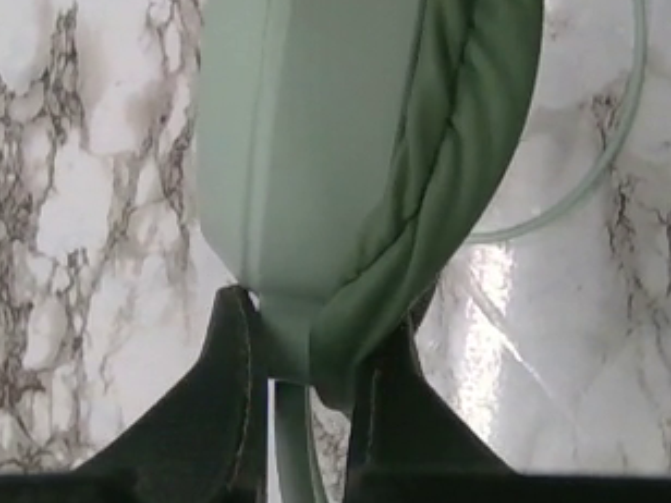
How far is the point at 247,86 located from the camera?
0.106 meters

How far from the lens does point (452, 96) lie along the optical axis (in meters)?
0.103

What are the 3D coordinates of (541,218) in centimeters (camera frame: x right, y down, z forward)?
(8.7, -1.4, 35.7)

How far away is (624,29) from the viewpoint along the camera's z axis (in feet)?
1.125

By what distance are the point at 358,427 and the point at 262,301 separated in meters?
0.038

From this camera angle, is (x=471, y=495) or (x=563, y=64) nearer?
(x=471, y=495)

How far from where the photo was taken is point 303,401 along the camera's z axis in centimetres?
13.4

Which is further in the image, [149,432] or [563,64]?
[563,64]

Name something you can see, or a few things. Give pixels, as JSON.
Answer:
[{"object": "thin cable", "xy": [632, 92]}]

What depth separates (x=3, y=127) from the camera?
1.453 feet

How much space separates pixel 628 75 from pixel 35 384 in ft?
1.054

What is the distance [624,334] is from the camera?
34.8 cm

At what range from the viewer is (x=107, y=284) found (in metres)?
0.426

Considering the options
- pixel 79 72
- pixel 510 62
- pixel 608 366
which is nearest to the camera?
pixel 510 62

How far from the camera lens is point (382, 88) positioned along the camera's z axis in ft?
0.336

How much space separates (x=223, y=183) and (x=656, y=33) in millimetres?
279

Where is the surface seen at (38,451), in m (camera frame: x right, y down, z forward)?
(-0.150, 0.101, 0.442)

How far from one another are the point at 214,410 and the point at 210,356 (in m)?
0.021
